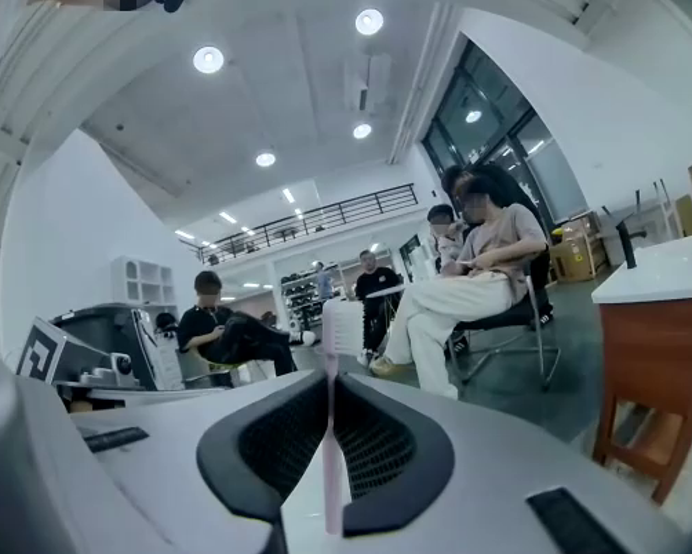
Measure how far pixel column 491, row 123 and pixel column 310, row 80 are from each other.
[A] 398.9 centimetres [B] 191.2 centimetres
[A]
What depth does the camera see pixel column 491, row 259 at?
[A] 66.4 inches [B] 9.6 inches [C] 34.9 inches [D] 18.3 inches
[C]
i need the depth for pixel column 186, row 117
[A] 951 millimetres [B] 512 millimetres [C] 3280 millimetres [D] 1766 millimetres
[C]
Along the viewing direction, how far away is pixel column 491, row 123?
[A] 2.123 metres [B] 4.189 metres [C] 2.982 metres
[C]
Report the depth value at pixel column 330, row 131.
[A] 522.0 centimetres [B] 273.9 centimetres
[A]
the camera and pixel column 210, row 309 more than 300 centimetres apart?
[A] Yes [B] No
[B]
